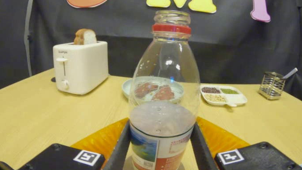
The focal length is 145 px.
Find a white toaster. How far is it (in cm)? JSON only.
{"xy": [79, 67], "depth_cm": 36.2}
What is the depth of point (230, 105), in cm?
37.4
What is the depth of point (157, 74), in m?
0.10
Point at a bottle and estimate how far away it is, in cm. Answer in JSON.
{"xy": [164, 107], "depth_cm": 10.0}
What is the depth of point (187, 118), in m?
0.10
